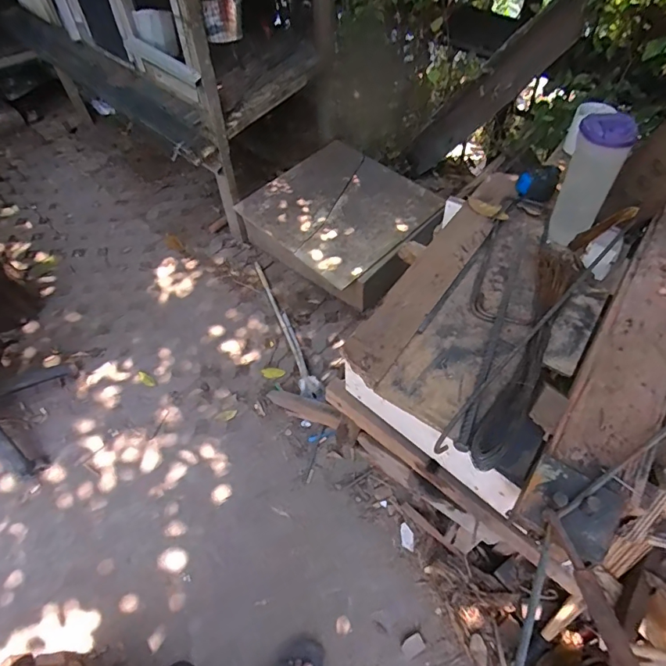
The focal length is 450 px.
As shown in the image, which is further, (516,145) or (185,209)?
(185,209)

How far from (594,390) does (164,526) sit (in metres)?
1.20

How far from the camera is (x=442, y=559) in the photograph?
45.58 inches

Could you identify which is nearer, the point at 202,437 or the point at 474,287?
the point at 474,287

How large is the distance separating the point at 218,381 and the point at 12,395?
666mm

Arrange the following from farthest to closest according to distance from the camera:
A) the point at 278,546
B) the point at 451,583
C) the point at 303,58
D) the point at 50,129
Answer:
the point at 50,129 > the point at 303,58 > the point at 278,546 > the point at 451,583

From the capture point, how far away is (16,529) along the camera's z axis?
1316 mm

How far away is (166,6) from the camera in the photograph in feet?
4.41

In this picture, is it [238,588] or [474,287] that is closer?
[474,287]

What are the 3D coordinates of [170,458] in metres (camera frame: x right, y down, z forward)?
(-0.520, 0.400, 1.422)

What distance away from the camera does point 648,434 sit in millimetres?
582

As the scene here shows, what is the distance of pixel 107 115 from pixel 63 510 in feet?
6.40

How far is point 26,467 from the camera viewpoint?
4.535 feet

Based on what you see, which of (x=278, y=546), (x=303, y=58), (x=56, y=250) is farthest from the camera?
(x=56, y=250)

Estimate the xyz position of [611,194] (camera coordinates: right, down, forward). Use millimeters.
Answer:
(501, -249, 802)

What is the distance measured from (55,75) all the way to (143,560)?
2126 millimetres

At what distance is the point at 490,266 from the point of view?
0.83 metres

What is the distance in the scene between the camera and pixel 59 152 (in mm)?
2211

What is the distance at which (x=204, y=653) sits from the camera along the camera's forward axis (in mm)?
1130

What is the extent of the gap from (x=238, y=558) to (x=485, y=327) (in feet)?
3.21

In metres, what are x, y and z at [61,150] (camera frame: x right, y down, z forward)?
(-1.355, -0.910, 2.224)

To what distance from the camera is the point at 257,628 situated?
3.804 ft

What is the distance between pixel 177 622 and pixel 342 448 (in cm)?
63.6
